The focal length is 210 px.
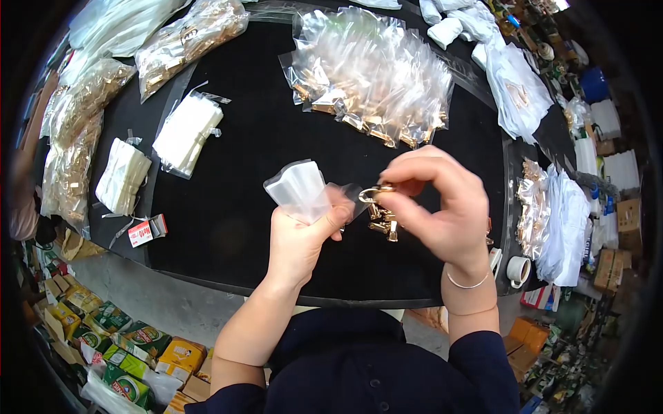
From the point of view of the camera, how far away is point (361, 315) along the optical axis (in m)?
0.36

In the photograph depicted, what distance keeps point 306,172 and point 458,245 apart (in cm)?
15.3

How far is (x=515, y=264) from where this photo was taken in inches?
14.80

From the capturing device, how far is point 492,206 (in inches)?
15.26

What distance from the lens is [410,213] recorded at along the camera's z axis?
15.7 centimetres

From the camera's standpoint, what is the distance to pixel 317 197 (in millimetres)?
222

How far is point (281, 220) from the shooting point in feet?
0.73

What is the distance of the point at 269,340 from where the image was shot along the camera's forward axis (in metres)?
0.24

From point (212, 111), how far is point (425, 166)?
0.26 meters

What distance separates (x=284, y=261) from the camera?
0.698 feet

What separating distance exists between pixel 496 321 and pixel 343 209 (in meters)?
0.29

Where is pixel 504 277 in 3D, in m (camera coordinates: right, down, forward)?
(0.445, 0.169, 0.401)

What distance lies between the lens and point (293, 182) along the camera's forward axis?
201mm

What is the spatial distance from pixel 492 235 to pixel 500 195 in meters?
0.10

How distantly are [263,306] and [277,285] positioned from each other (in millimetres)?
36

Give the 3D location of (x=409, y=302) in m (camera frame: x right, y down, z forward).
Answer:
(0.127, 0.154, 0.322)

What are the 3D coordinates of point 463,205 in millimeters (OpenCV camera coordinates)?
(90, -5, 129)
